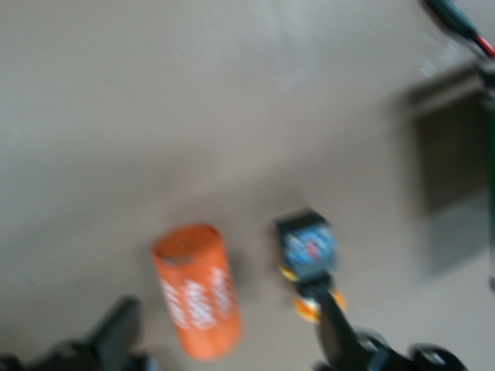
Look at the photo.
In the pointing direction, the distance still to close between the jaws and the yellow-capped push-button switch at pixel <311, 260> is 2.1 inches.
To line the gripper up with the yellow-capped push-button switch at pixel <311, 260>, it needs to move 2.2 inches right.
